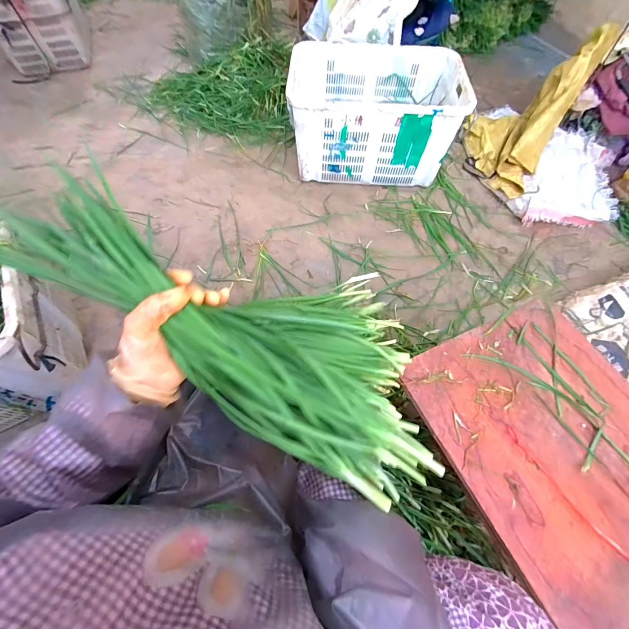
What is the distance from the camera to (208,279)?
1.199 m

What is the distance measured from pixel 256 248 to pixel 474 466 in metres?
1.043

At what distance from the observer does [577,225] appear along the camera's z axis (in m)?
1.419

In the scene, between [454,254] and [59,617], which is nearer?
[59,617]

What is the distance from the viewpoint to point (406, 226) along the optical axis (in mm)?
1371

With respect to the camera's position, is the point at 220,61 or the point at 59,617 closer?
the point at 59,617

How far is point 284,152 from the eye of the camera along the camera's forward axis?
1.614m

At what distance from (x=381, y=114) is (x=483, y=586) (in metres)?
1.348

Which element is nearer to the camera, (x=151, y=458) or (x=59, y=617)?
(x=59, y=617)

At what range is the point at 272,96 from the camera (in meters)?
1.740

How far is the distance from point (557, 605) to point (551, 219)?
144.1 centimetres

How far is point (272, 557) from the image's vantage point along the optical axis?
301 mm

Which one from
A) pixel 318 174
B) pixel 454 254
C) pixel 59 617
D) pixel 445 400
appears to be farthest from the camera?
pixel 318 174

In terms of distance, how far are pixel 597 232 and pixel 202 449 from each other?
1835mm

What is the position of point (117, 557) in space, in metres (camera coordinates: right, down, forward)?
(-0.132, 0.163, 0.214)

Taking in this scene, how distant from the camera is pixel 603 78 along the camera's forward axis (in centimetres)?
151.7

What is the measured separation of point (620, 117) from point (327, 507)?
224.1cm

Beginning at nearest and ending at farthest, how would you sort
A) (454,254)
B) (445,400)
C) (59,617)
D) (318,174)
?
(59,617), (445,400), (454,254), (318,174)

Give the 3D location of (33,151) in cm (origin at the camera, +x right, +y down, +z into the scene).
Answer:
(-128.2, -74.4, 145.4)

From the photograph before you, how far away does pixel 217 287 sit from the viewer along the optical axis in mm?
1172

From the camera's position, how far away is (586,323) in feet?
3.657

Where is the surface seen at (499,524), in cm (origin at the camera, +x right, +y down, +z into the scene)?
(28.5, 32.3, 49.1)

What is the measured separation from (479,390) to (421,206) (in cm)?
106.1
